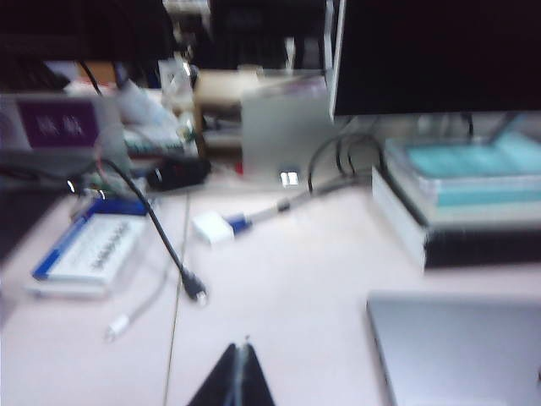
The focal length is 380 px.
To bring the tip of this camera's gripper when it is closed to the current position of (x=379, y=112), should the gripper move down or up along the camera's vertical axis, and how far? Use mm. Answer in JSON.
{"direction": "up", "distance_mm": 156}

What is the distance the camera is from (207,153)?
743 millimetres

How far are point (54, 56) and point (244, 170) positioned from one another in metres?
0.369

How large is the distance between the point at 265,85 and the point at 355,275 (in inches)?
16.69

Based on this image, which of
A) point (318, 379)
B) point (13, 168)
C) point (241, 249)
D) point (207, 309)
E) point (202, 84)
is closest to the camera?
point (318, 379)

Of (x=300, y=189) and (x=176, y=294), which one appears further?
(x=300, y=189)

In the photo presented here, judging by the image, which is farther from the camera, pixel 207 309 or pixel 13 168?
pixel 13 168

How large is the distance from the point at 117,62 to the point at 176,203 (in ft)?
0.920

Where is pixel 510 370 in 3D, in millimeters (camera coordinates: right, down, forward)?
(225, 161, 371)

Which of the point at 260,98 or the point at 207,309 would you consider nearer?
the point at 207,309

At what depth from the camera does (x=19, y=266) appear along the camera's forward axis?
0.497 metres

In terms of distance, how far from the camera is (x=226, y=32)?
0.737 meters

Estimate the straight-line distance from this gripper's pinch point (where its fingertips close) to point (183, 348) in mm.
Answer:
336

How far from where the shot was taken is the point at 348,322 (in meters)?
0.438

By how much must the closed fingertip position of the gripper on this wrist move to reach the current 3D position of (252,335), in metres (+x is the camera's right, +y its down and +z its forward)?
(-0.018, 0.105, 0.322)

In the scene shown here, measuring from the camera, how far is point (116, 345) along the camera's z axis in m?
0.400

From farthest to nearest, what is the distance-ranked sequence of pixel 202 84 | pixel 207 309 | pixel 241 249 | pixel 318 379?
1. pixel 202 84
2. pixel 241 249
3. pixel 207 309
4. pixel 318 379

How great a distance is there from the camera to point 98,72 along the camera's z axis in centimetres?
70.3

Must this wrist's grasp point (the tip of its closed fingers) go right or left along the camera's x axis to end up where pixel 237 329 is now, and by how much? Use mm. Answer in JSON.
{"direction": "left", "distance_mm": 35}

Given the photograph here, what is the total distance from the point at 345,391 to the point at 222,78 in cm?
65.4

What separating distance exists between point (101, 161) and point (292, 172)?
1.101 feet

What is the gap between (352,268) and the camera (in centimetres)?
51.8

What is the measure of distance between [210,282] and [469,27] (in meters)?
0.441

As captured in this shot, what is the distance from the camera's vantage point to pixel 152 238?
556mm

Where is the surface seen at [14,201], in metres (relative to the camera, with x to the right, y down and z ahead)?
(-0.419, -0.004, 0.614)

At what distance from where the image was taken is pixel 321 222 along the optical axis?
609mm

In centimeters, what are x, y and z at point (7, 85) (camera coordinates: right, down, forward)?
(-43.9, -19.3, 62.3)
